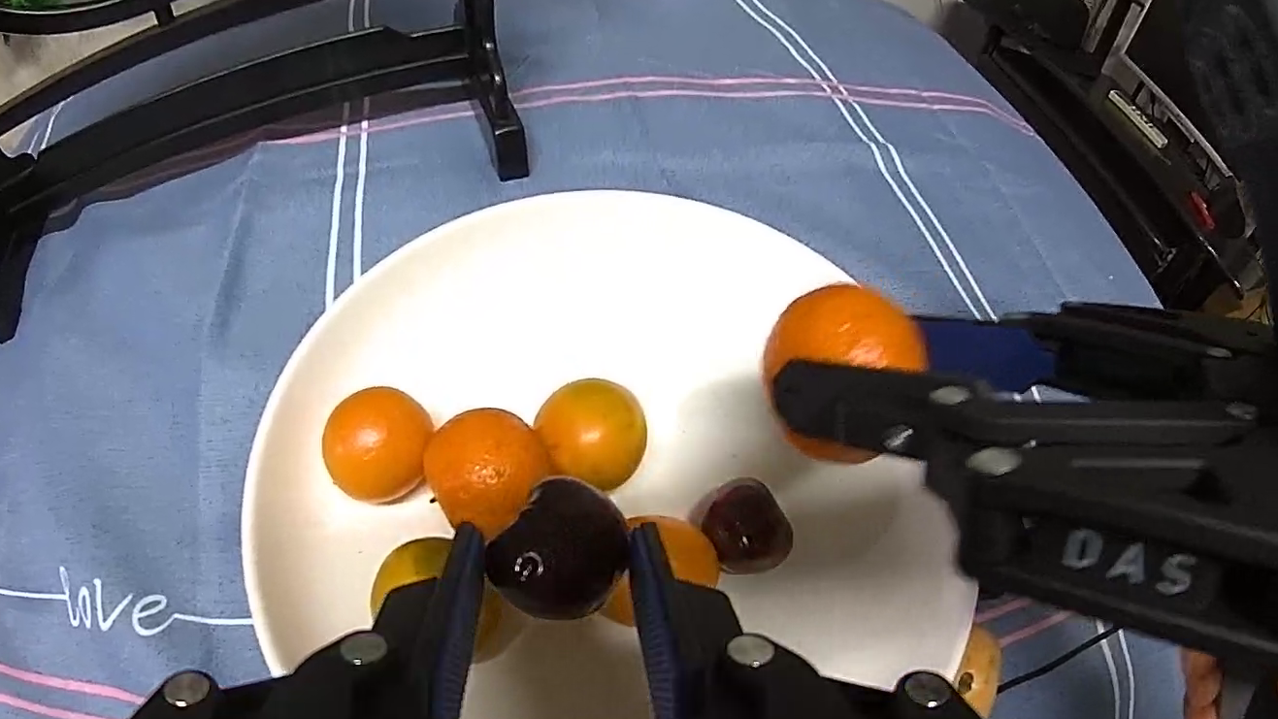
The dark purple fruit seen at x=555, y=561 has a width of 0.025 meters.
Looking at the dark purple fruit seen at x=555, y=561 and the black stand seen at x=215, y=90, the camera sits closer to the dark purple fruit.
Measured in 3D, the distance from the white plate seen at x=555, y=294 to the dark purple fruit seen at x=555, y=561 is 0.147 meters.
